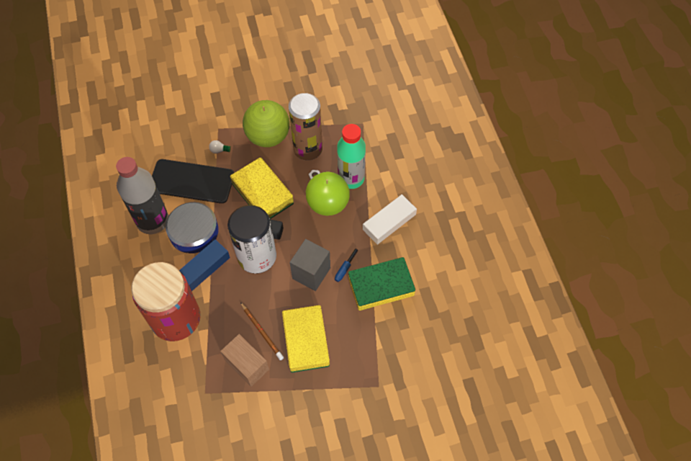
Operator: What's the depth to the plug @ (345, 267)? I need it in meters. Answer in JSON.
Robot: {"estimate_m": 1.24}
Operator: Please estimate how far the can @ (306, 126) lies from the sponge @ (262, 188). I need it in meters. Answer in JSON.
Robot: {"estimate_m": 0.13}
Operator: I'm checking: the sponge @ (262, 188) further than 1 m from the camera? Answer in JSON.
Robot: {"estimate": true}
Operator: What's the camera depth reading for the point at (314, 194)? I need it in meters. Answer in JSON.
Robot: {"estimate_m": 1.25}
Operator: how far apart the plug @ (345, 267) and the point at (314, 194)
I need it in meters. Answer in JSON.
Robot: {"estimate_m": 0.13}
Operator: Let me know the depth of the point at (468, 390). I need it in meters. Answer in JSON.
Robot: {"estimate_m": 1.16}
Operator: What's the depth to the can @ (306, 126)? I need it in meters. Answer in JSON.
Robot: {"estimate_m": 1.25}
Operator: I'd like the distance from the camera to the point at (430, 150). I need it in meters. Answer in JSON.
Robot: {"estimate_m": 1.36}
